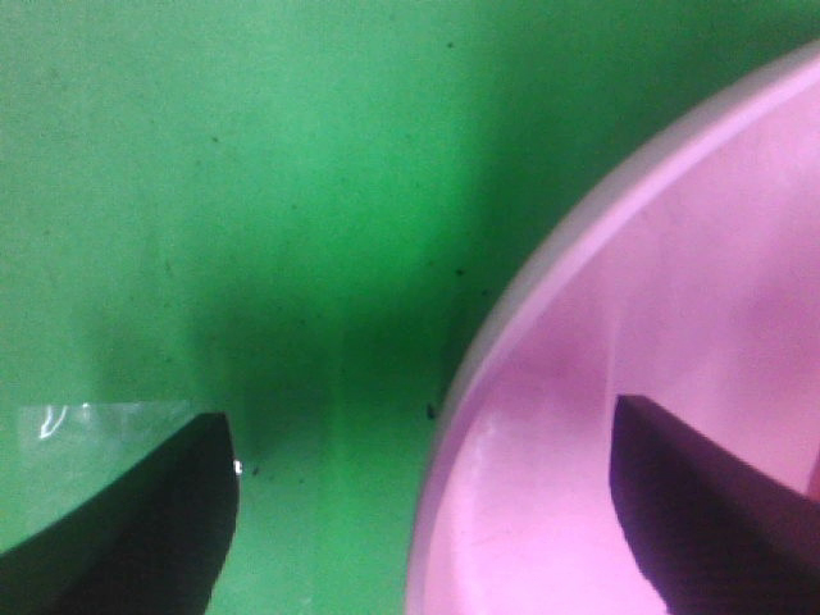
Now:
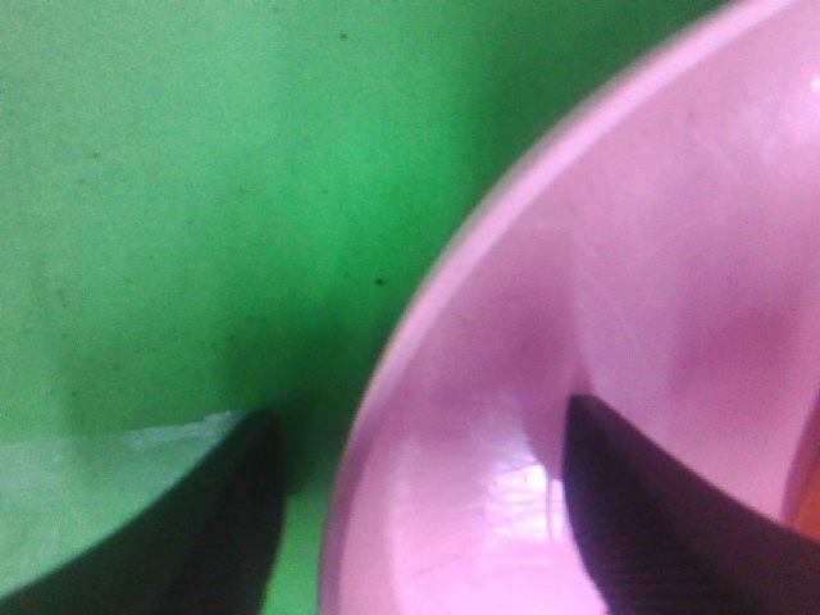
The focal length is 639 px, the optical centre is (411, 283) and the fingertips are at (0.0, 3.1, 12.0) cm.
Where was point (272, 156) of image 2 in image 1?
[374, 151]
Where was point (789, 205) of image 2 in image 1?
out of view
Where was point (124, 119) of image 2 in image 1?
[244, 108]
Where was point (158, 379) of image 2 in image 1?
[249, 350]
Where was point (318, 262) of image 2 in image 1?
[405, 250]
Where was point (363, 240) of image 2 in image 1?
[448, 232]
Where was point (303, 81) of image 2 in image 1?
[412, 82]
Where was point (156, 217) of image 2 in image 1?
[264, 199]
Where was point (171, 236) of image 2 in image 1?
[275, 217]
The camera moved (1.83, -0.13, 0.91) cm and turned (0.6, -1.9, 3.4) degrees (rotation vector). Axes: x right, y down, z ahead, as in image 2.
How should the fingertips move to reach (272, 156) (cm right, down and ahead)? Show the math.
In image 1: (374, 151)
Lens distortion: small
Without the rotation = (374, 151) rotated by (-0.6, 1.9, -3.4) degrees = (388, 160)
Disparity in x = 388 - 272 = 116 px
Pixels from centre = 388 - 411 = -23 px
Depth = (focal length · move right - pixels from centre · move ahead) / disparity = (639 · 1.83 - (-23) · 0.91) / 116 = (1169.37 - (-20.93)) / 116 = 1190.3 / 116 = 10.3 cm
Right of the camera = (x - centre x) · depth / focal length = (272 - 411) · 10.3 / 639 = -2.2 cm
Down from the camera = (y - centre y) · depth / focal length = (156 - 283) · 10.3 / 639 = -2.0 cm
Offset = (right, down, depth) - fingertips = (-2.2, -2.0, 10.3) - (0.0, 3.1, 12.0) = (-2.2, -5.1, -1.7) cm
Would closing now pinch that exact spot? no
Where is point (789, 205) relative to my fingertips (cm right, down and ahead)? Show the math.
In image 1: out of view, so can't triangulate
Depth by eye ≈ 11.0 cm
Right of the camera = (x - centre x) · depth / focal length = (789 - 411) · 11.0 / 639 = 6.5 cm
Down from the camera = (y - centre y) · depth / focal length = (205 - 283) · 11.0 / 639 = -1.3 cm
Offset = (right, down, depth) - fingertips = (6.5, -1.3, 11.0) - (0.0, 3.1, 12.0) = (6.5, -4.4, -1.0) cm
Would closing now pinch that exact spot? no
